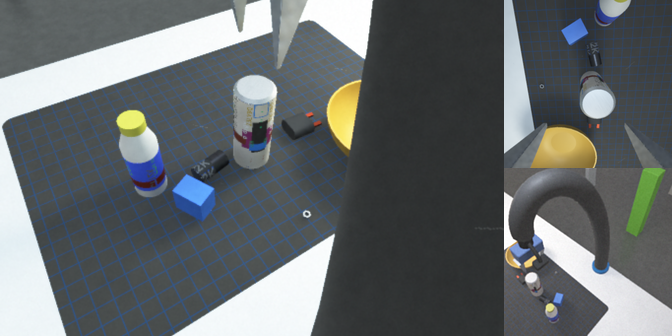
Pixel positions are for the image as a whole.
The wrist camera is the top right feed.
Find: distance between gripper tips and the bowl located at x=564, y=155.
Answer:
Something like 32.2 cm.
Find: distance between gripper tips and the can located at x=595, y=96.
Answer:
Something like 7.1 cm.
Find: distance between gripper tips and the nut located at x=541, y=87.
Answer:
Something like 22.7 cm.
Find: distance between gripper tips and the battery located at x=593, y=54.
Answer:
Something like 18.6 cm.
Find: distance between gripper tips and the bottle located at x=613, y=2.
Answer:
Something like 15.9 cm.
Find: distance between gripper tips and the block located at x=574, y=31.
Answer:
Something like 19.0 cm.
